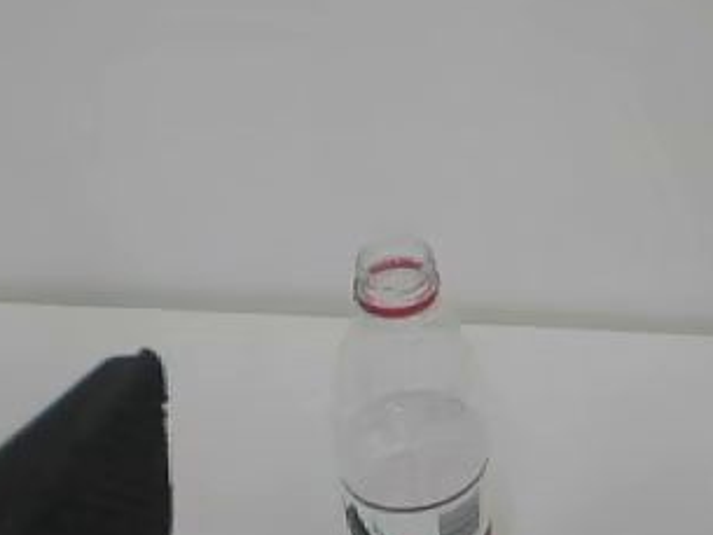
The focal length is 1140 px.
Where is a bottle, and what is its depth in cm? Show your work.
Pixel: (405, 412)
Endpoints: (340, 469), (488, 452)
Apparent size = √((488 − 340)² + (469 − 452)²) = 149 px
True size ≈ 5.8 cm
Distance from the camera = focal length × true size / apparent size = 1140 × 5.8 / 149 = 44.4 cm
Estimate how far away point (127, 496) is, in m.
0.104
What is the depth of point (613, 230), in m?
0.677
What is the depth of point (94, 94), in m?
0.663
